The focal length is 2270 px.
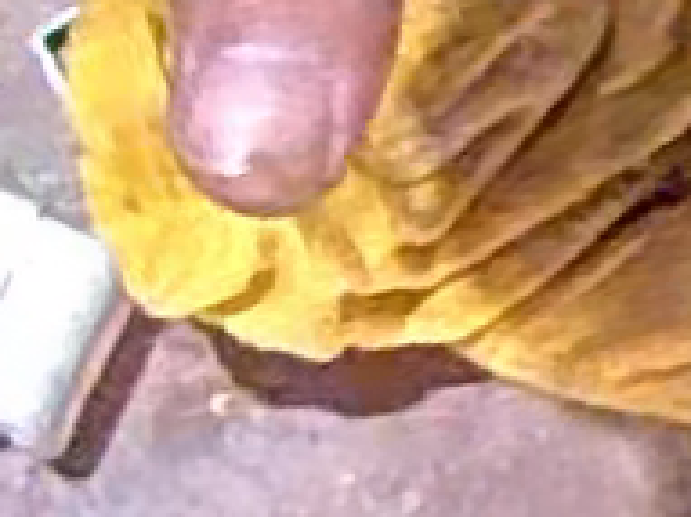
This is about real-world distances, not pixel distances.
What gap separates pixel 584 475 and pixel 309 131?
20.5 cm

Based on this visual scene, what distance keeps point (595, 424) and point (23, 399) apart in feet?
0.352

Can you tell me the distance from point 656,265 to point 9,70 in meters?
0.136

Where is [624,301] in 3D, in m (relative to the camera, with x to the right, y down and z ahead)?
(0.051, 0.008, 0.416)

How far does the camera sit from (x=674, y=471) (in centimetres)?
42.9

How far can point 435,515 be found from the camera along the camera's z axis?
43.2 cm

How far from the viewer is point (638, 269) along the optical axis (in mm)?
417

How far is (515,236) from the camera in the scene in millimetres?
417

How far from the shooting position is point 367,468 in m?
0.434

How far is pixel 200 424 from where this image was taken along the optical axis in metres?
0.437

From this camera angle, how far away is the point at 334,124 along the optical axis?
0.241 m

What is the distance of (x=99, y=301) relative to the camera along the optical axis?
42.7 cm

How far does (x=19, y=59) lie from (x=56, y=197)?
0.106ft

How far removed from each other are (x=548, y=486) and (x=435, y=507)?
22mm

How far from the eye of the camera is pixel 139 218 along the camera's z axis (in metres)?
0.400

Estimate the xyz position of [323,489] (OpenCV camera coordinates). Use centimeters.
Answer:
(-0.4, 4.4, 43.4)

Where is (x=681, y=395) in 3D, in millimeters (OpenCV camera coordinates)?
(63, 26, 421)
